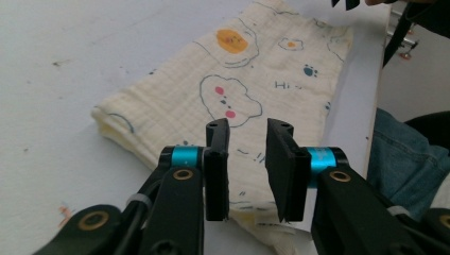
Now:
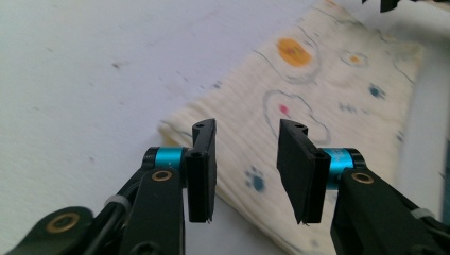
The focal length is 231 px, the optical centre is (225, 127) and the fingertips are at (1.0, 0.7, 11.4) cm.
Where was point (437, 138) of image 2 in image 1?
[366, 107]
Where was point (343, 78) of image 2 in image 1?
[279, 61]
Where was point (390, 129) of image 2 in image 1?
[319, 100]
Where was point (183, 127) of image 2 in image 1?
[114, 109]
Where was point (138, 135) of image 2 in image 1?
[76, 125]
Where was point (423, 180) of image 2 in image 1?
[349, 141]
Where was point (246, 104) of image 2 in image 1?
[180, 87]
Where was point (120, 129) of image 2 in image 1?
[58, 120]
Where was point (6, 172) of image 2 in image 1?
out of view
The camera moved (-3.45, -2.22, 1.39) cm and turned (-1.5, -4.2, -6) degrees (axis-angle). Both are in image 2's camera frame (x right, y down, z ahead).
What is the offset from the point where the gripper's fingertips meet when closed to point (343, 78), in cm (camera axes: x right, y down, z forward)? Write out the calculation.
In image 1: (279, 61)
Lens distortion: small
Corrected for the turn = (279, 61) rotated by (1.5, 4.2, 6) degrees = (305, 60)
Parallax in x = 305 - 343 = -38 px
Pixels from centre = 305 - 225 = 80 px
Depth = (focal length * move right - pixels from centre * move ahead) / parallax = (231 * (-3.45) - 80 * 1.39) / (-38) = (-796.95 - 111.2) / (-38) = -908.15 / (-38) = 23.9 cm
Right of the camera ≈ 12.3 cm
Down from the camera ≈ -5.2 cm
Offset = (right, down, depth) - fingertips = (12.3, -5.2, 23.9) - (1.0, 0.7, 11.4) = (11.3, -5.9, 12.5) cm
Would closing now pinch that exact spot? no
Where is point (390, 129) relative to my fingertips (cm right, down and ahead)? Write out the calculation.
In image 1: (319, 100)
Lens distortion: small
Corrected for the turn = (319, 100) rotated by (1.5, 4.2, 6) degrees = (342, 104)
Parallax in x = 342 - 390 = -48 px
Pixels from centre = 342 - 225 = 117 px
Depth = (focal length * move right - pixels from centre * move ahead) / parallax = (231 * (-3.45) - 117 * 1.39) / (-48) = (-796.95 - 162.63) / (-48) = -959.58 / (-48) = 20.0 cm
Right of the camera = (x - centre x) * depth / focal length = (390 - 225) * 20.0 / 231 = 14.3 cm
Down from the camera = (y - centre y) * depth / focal length = (129 - 127) * 20.0 / 231 = 0.2 cm
Offset = (right, down, depth) - fingertips = (14.3, 0.2, 20.0) - (1.0, 0.7, 11.4) = (13.3, -0.5, 8.6) cm
Would closing now pinch that exact spot? no
